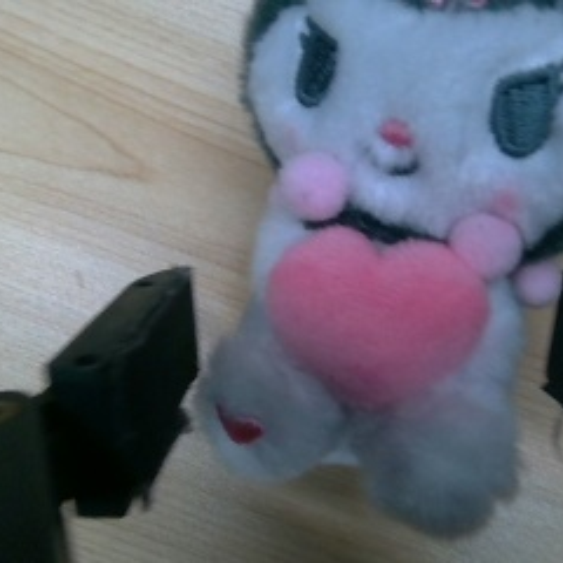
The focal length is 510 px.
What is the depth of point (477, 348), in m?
0.066
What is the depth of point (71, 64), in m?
0.116
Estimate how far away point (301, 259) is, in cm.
6.2
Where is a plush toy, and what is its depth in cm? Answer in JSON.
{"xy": [475, 123], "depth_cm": 7.0}
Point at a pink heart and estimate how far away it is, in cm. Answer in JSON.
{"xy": [376, 310], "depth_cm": 6.7}
